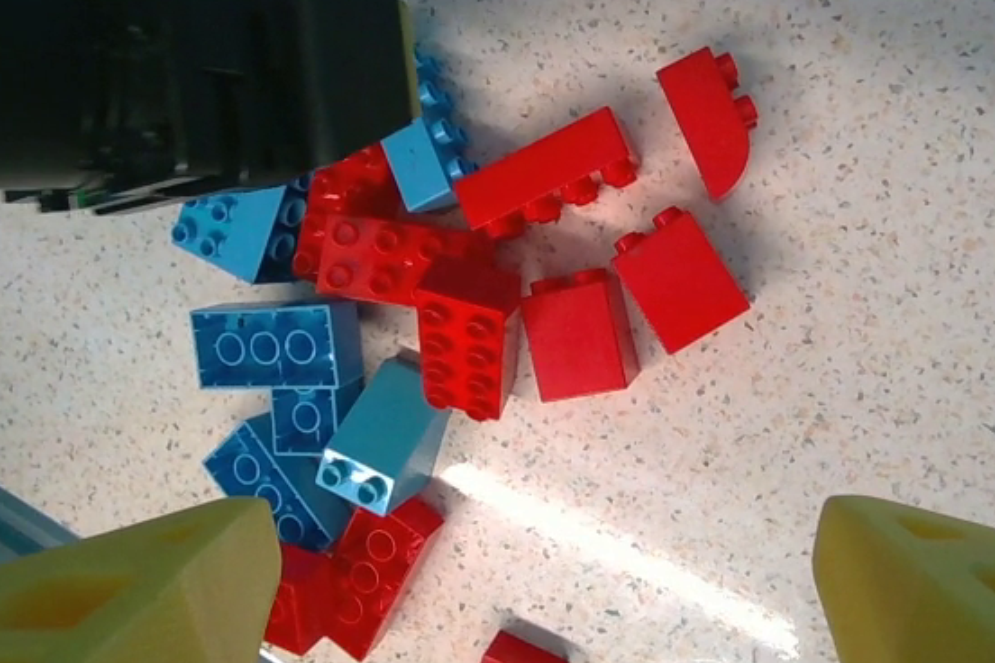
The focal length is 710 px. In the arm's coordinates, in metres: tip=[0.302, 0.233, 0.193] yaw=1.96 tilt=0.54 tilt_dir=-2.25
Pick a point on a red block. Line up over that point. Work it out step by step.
Red block: pixel (685, 292)
Going straight down, the gripper lands at: (676, 361)
Error right in the picture ≈ 0.006 m
Error up in the picture ≈ 0.028 m
Picture right, in the arm's axes = (cos(yaw), sin(yaw)) = (cos(1.96), sin(1.96)) = (-0.379, 0.925)
Picture up, in the arm's axes = (-sin(yaw), cos(yaw)) = (-0.925, -0.379)
Move = error right * picture right + error up * picture up = 0.006 * (-0.379, 0.925) + 0.028 * (-0.925, -0.379) = (-0.028, -0.005) m
New position = tip + move = (0.302, 0.233) + (-0.028, -0.005) = (0.274, 0.228) m
Distance to move = sqrt((-0.028)^2 + (-0.005)^2) = 0.028 m
Lined up before the move (within 0.02 m)? 0.028 >= 0.02, so no
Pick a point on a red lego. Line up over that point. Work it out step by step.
Red lego: pixel (718, 121)
Going straight down, the gripper lands at: (676, 361)
Error right in the picture ≈ 0.017 m
Error up in the picture ≈ 0.084 m
Picture right, in the arm's axes = (cos(yaw), sin(yaw)) = (cos(1.96), sin(1.96)) = (-0.379, 0.925)
Picture up, in the arm's axes = (-sin(yaw), cos(yaw)) = (-0.925, -0.379)
Move = error right * picture right + error up * picture up = 0.017 * (-0.379, 0.925) + 0.084 * (-0.925, -0.379) = (-0.084, -0.016) m
New position = tip + move = (0.302, 0.233) + (-0.084, -0.016) = (0.218, 0.217) m
Distance to move = sqrt((-0.084)^2 + (-0.016)^2) = 0.086 m
Lined up before the move (within 0.02 m)? 0.086 >= 0.02, so no
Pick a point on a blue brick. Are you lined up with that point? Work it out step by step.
Blue brick: pixel (381, 454)
Going straight down, the gripper lands at: (676, 361)
Error right in the picture ≈ -0.107 m
Error up in the picture ≈ -0.034 m
Picture right, in the arm's axes = (cos(yaw), sin(yaw)) = (cos(1.96), sin(1.96)) = (-0.379, 0.925)
Picture up, in the arm's axes = (-sin(yaw), cos(yaw)) = (-0.925, -0.379)
Move = error right * picture right + error up * picture up = -0.107 * (-0.379, 0.925) + (-0.034) * (-0.925, -0.379) = (0.072, -0.086) m
New position = tip + move = (0.302, 0.233) + (0.072, -0.086) = (0.374, 0.147) m
Distance to move = sqrt(0.072^2 + (-0.086)^2) = 0.112 m
Lined up (within 0.02 m)? 0.112 >= 0.02, so no
